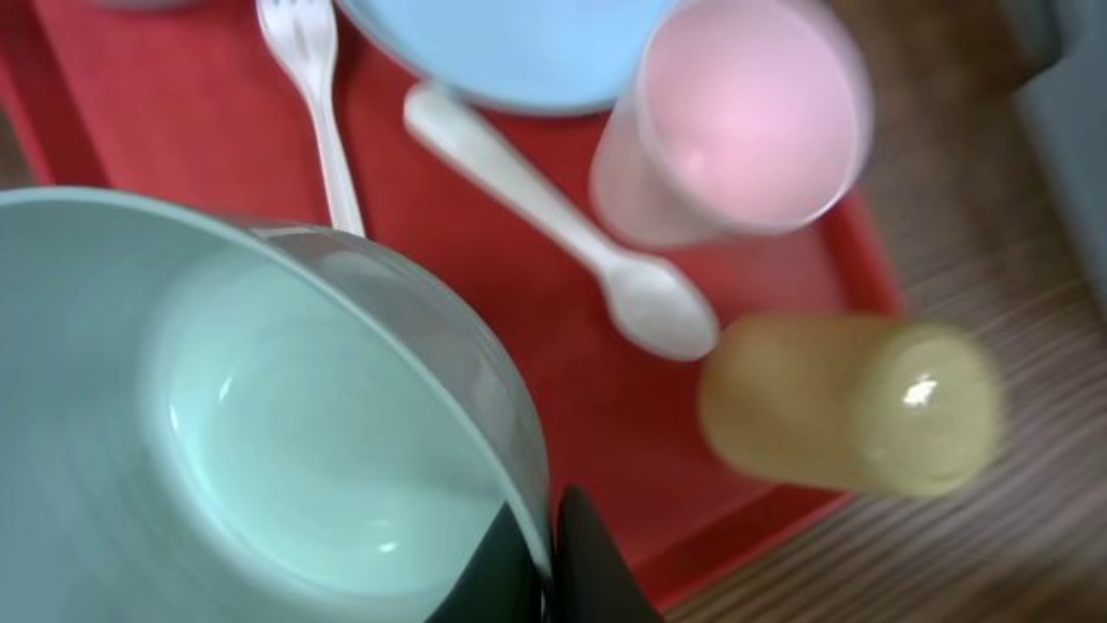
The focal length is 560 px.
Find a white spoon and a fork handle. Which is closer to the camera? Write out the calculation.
White spoon: pixel (663, 314), depth ≈ 23.5 cm
Fork handle: pixel (332, 154), depth ≈ 21.2 cm
Compare the depths: 21.2 < 23.5
Closer to the camera: fork handle
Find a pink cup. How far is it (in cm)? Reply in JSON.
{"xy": [732, 153], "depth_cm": 16.6}
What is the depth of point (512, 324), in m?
0.231
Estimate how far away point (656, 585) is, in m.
0.225
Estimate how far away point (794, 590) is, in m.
0.252
